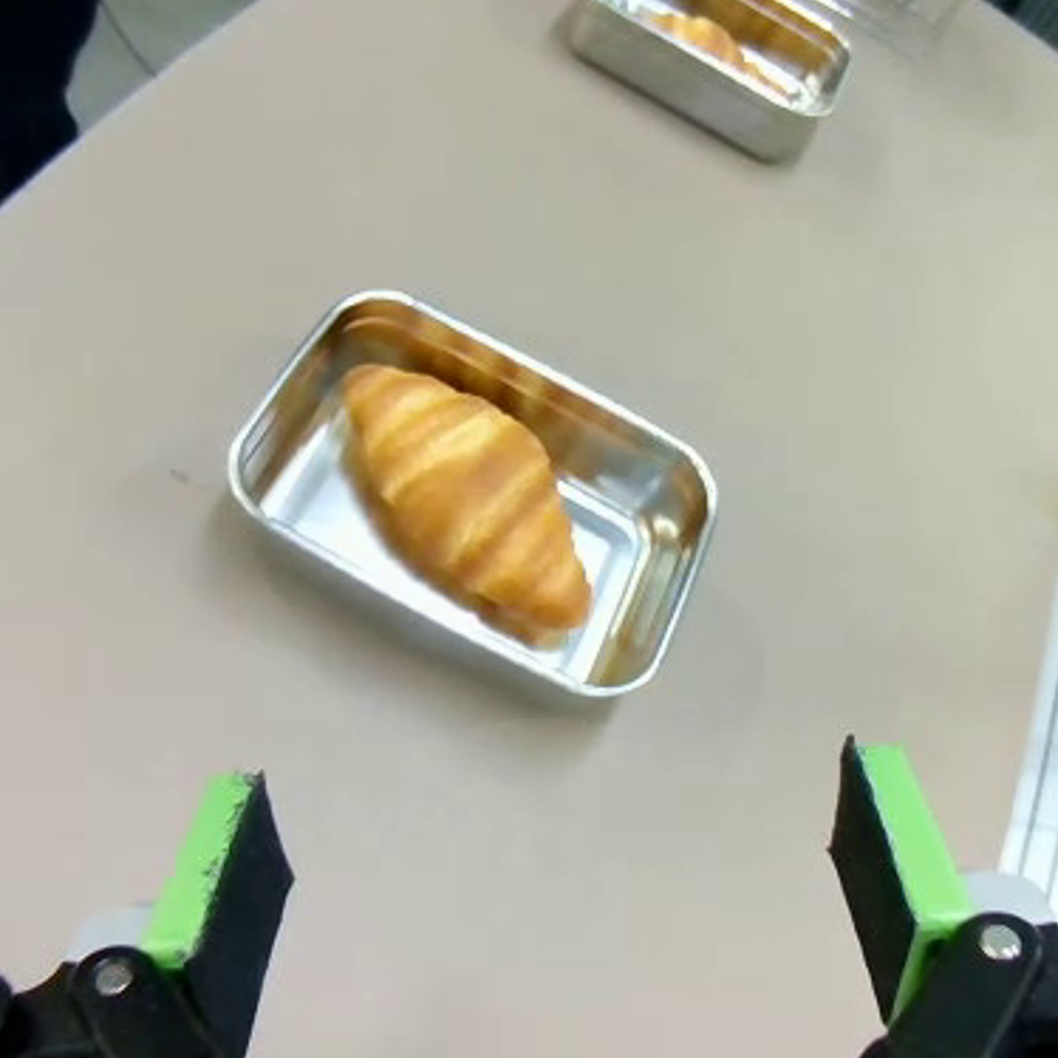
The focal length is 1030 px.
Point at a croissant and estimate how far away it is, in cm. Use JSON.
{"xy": [459, 476], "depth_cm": 41.7}
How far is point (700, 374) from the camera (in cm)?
53.9
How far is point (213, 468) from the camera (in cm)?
43.1
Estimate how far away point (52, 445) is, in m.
0.413
